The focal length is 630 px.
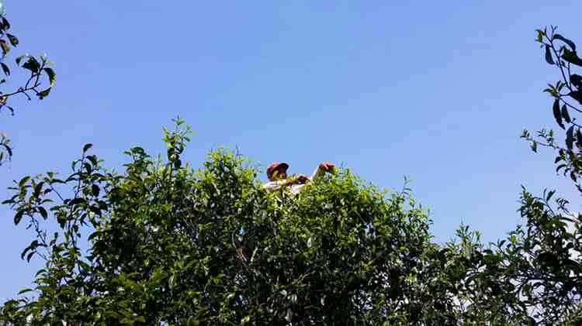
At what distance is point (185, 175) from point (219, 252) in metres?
1.17

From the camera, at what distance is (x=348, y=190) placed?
26.9 ft

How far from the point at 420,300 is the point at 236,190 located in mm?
2686

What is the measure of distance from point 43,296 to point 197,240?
1.85 metres

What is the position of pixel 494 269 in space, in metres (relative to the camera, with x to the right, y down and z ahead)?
(2.25, 1.18, 6.98)

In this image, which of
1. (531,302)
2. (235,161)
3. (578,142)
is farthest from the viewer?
(235,161)

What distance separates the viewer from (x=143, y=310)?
6.96 metres

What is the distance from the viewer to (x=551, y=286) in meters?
6.57

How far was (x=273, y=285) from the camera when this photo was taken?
7.42 meters

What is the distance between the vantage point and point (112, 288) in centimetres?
729

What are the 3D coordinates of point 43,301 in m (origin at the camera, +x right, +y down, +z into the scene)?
(-2.78, 1.56, 7.11)

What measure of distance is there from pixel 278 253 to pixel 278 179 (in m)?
1.34

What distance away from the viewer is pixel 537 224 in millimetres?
7012

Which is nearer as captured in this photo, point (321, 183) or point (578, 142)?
point (578, 142)

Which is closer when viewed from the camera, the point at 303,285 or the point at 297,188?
the point at 303,285

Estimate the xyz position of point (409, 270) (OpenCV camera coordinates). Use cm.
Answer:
(146, 133, 781)

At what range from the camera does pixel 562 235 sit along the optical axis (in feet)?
21.7

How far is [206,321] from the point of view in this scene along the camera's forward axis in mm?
7195

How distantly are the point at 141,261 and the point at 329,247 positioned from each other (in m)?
2.30

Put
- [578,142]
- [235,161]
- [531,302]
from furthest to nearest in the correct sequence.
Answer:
[235,161]
[531,302]
[578,142]

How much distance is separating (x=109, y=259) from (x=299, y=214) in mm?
2409

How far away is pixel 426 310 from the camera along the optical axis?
7.37 metres
